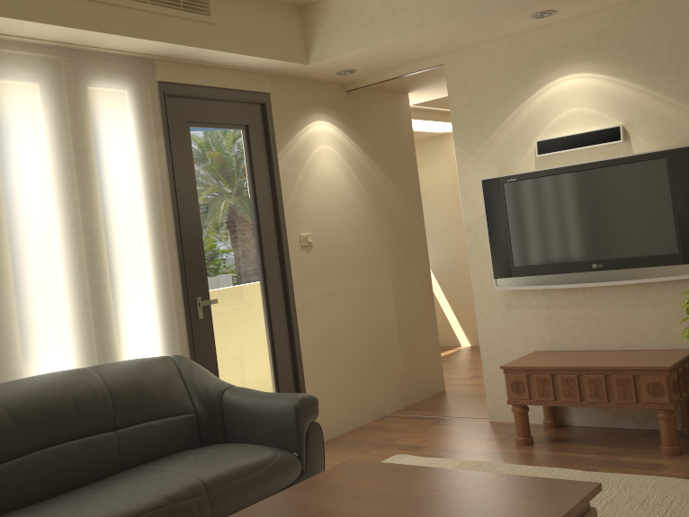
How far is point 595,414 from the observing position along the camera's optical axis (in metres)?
5.22

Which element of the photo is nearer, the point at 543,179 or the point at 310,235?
the point at 543,179

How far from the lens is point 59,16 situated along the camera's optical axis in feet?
12.7

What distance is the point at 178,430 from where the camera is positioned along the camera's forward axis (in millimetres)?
4031

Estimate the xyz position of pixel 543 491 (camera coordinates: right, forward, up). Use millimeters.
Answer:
(649, 2661, -759)

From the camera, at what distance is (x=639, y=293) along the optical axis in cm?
498

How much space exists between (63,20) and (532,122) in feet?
9.86

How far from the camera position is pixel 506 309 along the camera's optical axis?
18.1ft

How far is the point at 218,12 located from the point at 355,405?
2.97 metres

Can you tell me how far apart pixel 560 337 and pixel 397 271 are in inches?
64.6

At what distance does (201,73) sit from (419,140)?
16.2 ft

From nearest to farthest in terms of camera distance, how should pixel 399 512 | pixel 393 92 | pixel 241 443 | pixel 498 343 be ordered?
pixel 399 512, pixel 241 443, pixel 498 343, pixel 393 92

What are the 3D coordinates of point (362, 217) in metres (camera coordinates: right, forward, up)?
(0.14, 6.23, 0.32)

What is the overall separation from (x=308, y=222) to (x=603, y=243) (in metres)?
2.00

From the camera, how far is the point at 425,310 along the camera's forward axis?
685 centimetres

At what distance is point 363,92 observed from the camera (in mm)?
6402

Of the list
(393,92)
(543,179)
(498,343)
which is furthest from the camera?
(393,92)

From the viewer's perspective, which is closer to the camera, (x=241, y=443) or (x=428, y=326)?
(x=241, y=443)

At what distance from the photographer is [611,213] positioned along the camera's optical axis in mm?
4922

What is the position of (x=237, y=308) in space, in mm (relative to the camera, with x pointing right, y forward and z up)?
(-696, 5154, -325)

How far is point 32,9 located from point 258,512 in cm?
258

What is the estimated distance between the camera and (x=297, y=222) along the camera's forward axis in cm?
561

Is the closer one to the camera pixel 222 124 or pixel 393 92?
pixel 222 124
